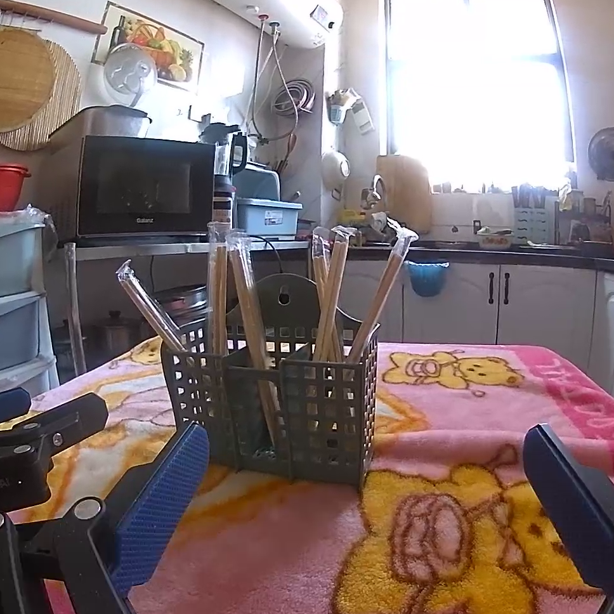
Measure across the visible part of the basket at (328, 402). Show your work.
True size ≈ 17.3 cm
Edge pixels: (258, 471), (283, 274)
Apparent size = √((283 − 258)² + (471 − 274)²) = 199 px
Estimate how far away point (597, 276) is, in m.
1.353
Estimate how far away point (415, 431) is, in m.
0.371
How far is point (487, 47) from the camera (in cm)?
190.4
